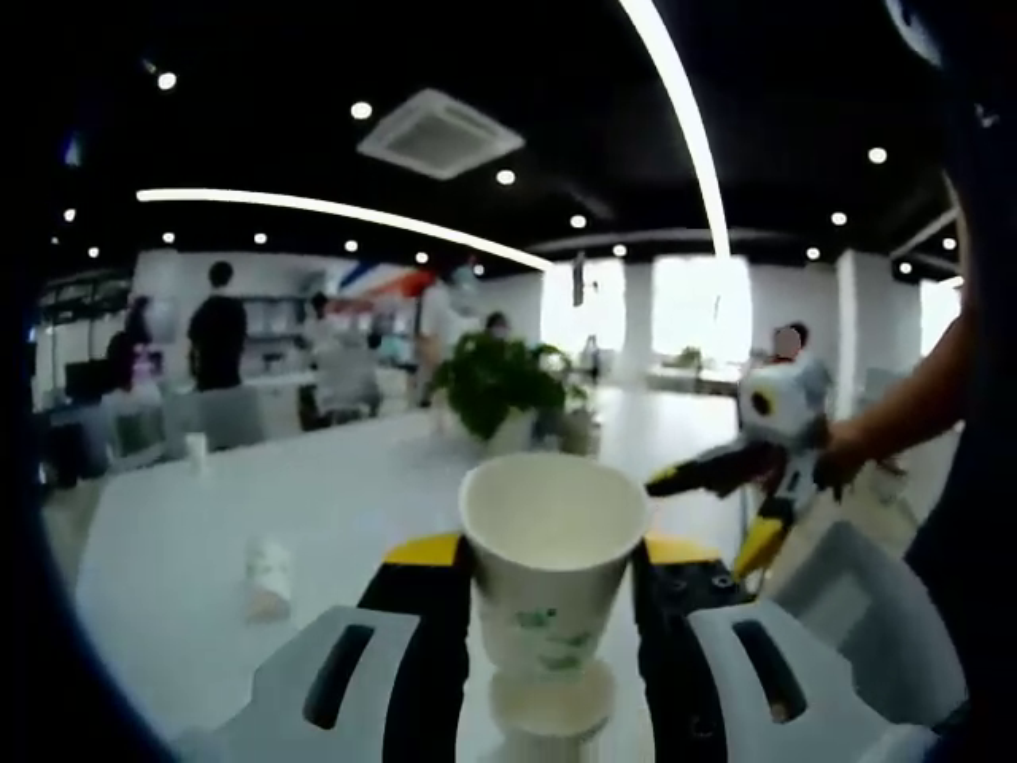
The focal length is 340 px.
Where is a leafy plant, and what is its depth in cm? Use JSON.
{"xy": [493, 374], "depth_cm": 73.8}
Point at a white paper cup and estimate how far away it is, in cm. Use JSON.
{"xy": [552, 520], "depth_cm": 12.6}
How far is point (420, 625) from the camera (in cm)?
5.8
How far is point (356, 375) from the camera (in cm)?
222.3
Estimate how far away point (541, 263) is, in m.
6.116
